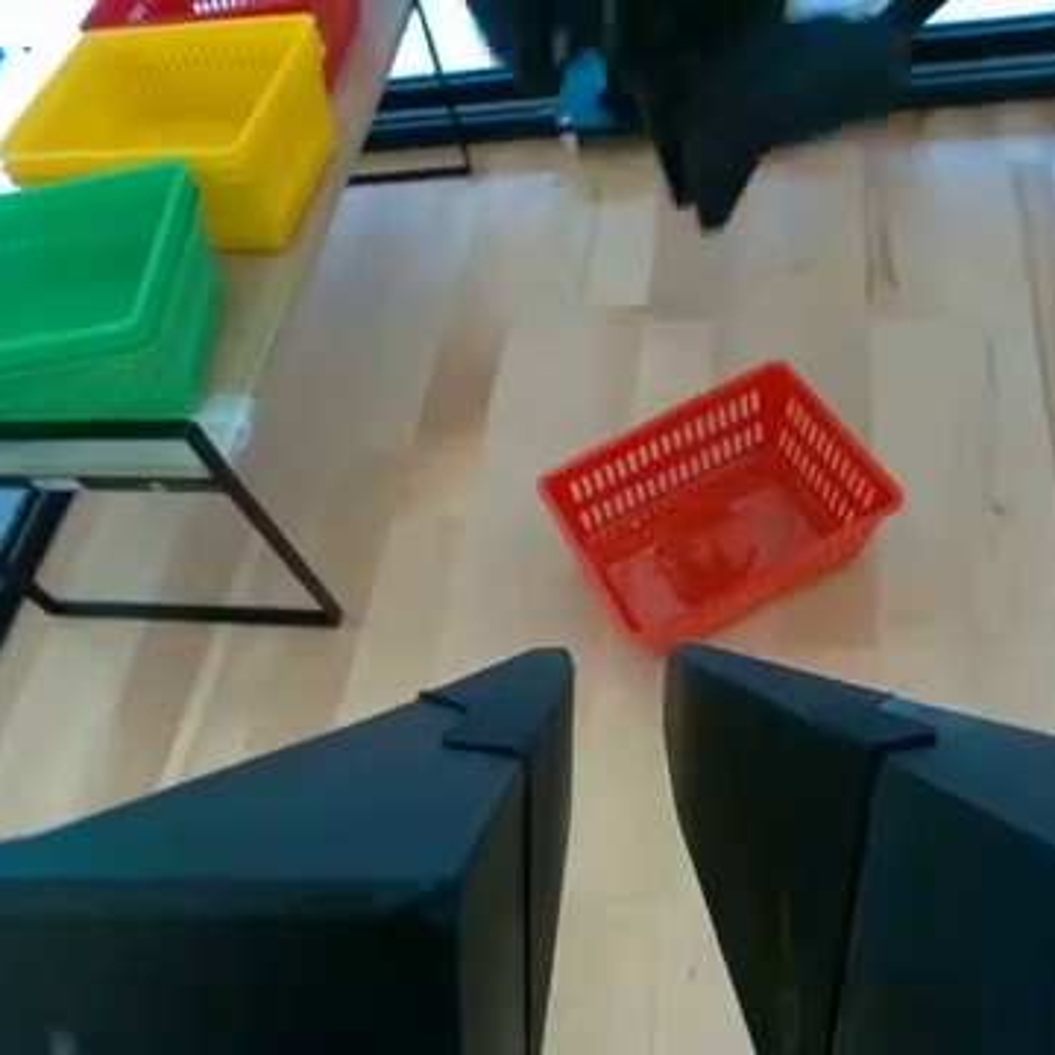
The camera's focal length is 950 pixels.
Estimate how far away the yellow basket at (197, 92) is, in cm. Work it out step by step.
Real size ~ 16.9 cm
Opposite edges: (10, 131), (332, 131)
Apparent size = 332 - 10 = 322 px
Depth = focal length * real size / apparent size = 950 * 16.9 / 322 = 49.9 cm
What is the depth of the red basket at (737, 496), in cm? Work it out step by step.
Real size ~ 11.5 cm
Opposite edges: (678, 409), (774, 596)
Apparent size = sqrt((774 - 678)**2 + (596 - 409)**2) = 210 px
Depth = focal length * real size / apparent size = 950 * 11.5 / 210 = 52.0 cm
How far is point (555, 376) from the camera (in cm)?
63.3
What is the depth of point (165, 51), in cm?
52.9
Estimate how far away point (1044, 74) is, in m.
0.678
